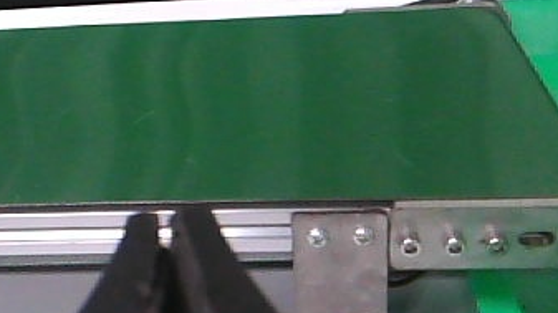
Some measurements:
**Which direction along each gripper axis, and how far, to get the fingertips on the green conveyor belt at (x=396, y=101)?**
Right by 9.4 cm; down by 7.0 cm; forward by 21.6 cm.

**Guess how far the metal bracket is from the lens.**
Approximately 29.3 cm.

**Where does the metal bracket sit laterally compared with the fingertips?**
Right by 5.9 cm.

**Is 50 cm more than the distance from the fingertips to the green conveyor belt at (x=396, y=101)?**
Yes.

